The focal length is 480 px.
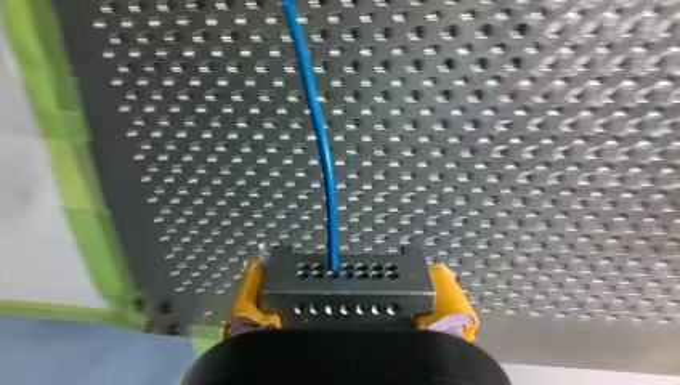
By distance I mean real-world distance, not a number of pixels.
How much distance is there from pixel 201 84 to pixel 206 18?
0.045 m

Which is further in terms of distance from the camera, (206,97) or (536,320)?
(536,320)

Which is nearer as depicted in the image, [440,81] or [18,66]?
[440,81]

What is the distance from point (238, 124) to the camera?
352mm

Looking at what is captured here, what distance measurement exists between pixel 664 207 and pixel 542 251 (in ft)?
0.281

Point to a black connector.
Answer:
(348, 284)

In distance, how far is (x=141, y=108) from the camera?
355mm

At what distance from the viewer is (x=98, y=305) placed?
1.633 ft

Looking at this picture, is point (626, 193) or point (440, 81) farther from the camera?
point (626, 193)

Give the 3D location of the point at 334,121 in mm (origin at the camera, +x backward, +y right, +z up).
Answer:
(-338, -5, 60)

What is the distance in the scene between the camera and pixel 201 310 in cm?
47.0

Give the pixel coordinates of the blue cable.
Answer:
(321,135)

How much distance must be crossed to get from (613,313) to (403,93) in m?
0.254

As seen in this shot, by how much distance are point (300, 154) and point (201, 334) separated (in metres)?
0.242

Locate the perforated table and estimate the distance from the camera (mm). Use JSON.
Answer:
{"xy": [520, 161], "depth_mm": 333}

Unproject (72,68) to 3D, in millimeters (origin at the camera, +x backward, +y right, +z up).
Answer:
(-346, -192, 98)

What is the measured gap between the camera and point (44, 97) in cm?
36.3

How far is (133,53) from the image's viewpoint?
1.103 ft

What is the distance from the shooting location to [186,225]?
0.412 metres

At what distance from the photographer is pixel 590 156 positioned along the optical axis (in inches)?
12.80
